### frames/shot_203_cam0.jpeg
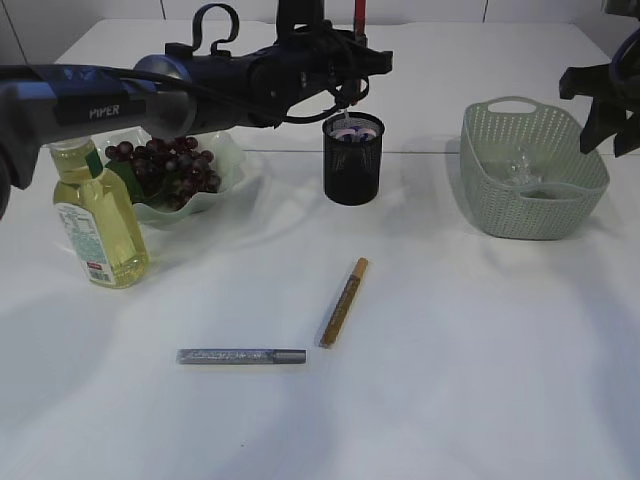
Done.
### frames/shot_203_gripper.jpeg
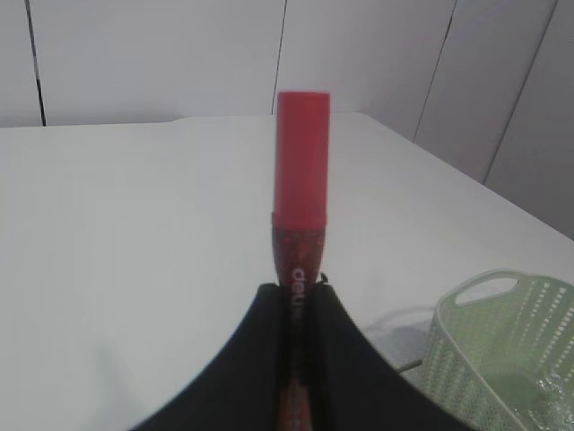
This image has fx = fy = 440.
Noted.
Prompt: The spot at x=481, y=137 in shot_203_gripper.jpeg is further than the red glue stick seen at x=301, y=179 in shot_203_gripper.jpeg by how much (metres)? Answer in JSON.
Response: {"result_m": 1.054}

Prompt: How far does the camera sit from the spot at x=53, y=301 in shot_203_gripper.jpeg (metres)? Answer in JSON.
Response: {"result_m": 0.383}

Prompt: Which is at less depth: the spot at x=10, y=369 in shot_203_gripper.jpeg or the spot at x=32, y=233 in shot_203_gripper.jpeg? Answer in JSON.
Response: {"result": "spot at x=10, y=369 in shot_203_gripper.jpeg"}

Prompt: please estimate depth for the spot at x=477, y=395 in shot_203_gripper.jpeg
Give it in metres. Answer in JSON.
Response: {"result_m": 0.262}

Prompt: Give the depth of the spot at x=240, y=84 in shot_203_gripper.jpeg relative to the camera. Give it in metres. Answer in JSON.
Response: {"result_m": 0.816}

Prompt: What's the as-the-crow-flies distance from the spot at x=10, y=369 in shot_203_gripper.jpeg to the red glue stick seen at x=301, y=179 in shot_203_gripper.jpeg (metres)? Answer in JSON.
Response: {"result_m": 0.326}

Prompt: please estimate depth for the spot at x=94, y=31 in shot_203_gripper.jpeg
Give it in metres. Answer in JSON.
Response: {"result_m": 0.673}

